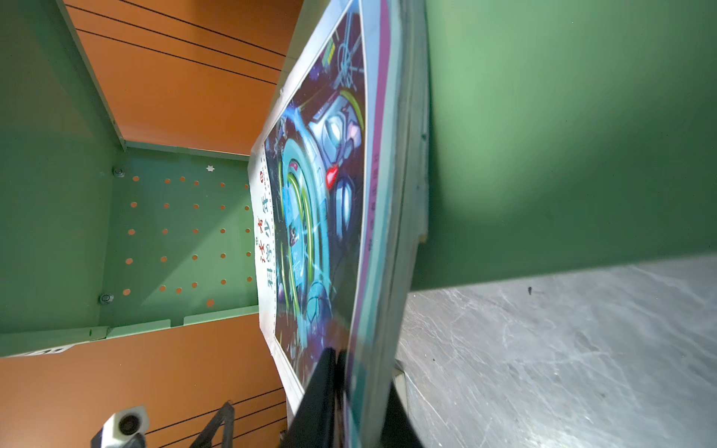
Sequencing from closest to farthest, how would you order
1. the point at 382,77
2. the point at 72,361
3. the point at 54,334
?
the point at 382,77 < the point at 54,334 < the point at 72,361

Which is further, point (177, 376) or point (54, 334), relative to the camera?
point (177, 376)

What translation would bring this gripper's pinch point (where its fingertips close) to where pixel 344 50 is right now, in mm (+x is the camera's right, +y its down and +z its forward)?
(-3, -116, 9)

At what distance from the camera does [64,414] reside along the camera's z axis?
516 millimetres

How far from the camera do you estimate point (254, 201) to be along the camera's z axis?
0.295 meters

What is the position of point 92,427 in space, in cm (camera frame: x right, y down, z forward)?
(-54.9, 41.3, 53.3)

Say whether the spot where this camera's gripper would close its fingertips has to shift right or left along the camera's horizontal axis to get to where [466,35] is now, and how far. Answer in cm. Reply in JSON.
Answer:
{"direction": "right", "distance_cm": 2.5}

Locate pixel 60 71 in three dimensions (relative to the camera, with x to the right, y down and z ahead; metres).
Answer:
(-0.209, -0.099, 0.181)

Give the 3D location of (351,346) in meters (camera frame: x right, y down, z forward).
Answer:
(0.000, 0.036, 0.077)

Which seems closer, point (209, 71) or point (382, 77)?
point (382, 77)

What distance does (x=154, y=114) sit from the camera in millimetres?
556

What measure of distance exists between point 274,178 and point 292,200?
2.31 inches

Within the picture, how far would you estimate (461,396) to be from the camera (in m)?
0.213

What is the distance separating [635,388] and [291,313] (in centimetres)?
19.2

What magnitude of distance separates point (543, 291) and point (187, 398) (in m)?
0.785

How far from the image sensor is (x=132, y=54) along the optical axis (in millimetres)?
418

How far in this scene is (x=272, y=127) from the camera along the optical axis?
0.227 meters

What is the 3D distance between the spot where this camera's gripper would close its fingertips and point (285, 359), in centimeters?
11.4

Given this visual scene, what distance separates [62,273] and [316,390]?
0.248 metres

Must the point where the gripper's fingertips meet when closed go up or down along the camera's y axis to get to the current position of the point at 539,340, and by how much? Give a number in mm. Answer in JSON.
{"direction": "down", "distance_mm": 23}

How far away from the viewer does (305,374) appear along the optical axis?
14.7cm

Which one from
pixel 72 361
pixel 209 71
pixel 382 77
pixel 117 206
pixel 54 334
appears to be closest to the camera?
pixel 382 77

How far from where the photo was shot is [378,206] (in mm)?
82

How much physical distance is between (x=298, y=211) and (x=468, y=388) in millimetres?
193

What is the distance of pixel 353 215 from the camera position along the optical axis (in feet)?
0.332

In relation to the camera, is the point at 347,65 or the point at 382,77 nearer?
the point at 382,77

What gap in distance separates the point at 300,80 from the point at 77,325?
0.869 feet
